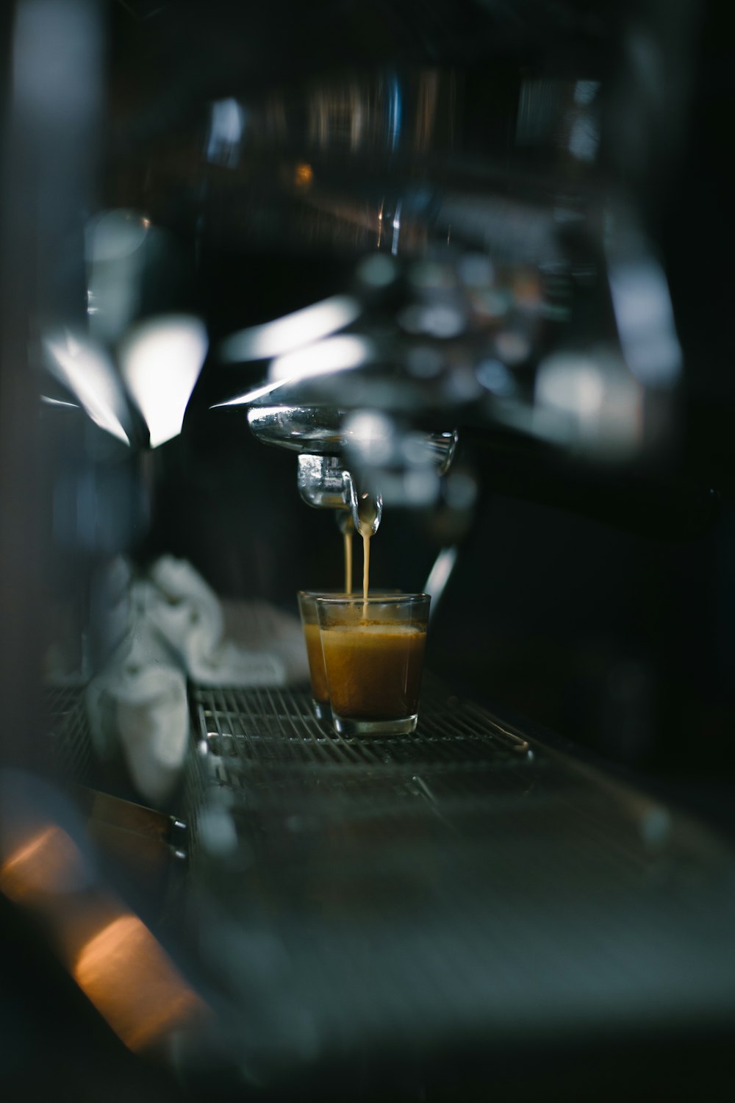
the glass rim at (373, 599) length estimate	5.2 cm
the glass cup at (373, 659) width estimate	4.4 cm
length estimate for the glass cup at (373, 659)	6.3 cm
